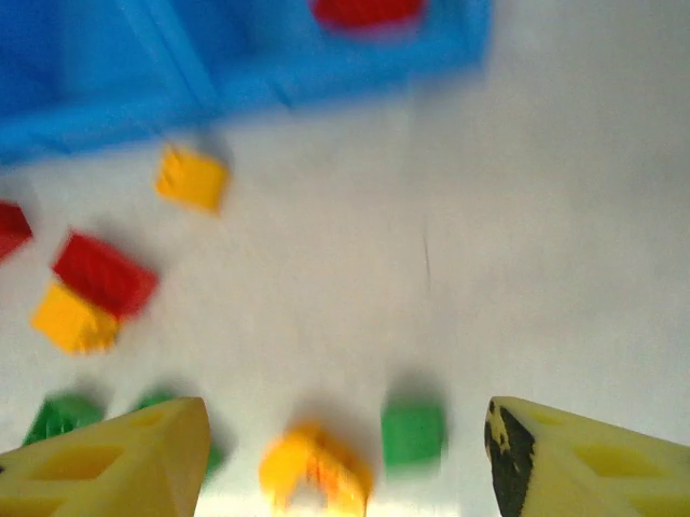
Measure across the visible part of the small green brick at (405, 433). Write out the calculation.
True span ≈ 3.5 cm
Edge pixels: (382, 436), (445, 430)
Span in pixels = √((445 - 382)² + (436 - 430)²) = 63 px
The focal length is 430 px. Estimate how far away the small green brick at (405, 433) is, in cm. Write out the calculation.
Depth = focal length × true span / span in pixels = 430 × 3.5 / 63 = 23.9 cm
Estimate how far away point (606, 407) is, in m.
0.223
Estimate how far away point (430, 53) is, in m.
0.207
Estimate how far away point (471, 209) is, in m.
0.247
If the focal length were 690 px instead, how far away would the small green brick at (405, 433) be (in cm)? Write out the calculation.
Depth = focal length × true span / span in pixels = 690 × 3.5 / 63 = 38.3 cm
